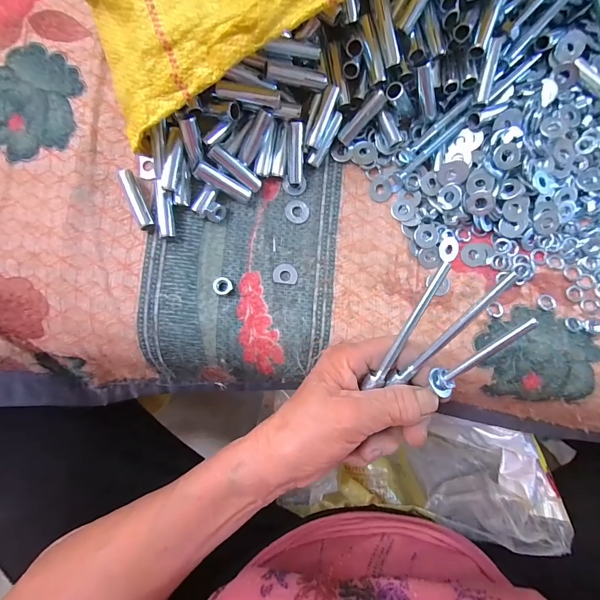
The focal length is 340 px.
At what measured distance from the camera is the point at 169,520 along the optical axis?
0.209 metres

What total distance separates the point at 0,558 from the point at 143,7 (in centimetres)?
39.3

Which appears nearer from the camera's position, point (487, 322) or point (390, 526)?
point (487, 322)

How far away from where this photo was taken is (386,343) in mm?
218

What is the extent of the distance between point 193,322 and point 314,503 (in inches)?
10.89

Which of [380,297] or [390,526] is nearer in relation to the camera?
[380,297]

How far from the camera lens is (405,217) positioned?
26.6cm

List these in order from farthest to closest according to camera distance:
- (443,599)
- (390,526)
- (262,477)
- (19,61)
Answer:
(390,526)
(19,61)
(443,599)
(262,477)

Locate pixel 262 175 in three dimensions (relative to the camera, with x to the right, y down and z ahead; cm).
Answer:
(-2.8, -9.4, 25.4)

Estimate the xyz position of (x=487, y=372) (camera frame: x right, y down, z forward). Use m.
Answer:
(0.145, 0.056, 0.260)

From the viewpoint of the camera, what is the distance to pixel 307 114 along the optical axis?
25.1 centimetres

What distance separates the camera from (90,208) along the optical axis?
0.238 meters

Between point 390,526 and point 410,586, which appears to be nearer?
point 410,586

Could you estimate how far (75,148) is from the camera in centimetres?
23.9

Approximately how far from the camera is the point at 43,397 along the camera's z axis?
0.259 m

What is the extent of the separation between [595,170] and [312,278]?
0.241m

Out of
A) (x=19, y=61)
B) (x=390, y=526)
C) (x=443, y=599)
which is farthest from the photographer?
(x=390, y=526)

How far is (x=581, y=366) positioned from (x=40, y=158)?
0.429 meters

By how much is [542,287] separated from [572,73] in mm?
162

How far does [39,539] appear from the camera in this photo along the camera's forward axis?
0.279 m

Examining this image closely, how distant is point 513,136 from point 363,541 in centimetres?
34.6

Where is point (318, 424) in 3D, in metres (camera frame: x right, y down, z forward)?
(0.011, 0.072, 0.196)

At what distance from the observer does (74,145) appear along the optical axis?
9.43 inches
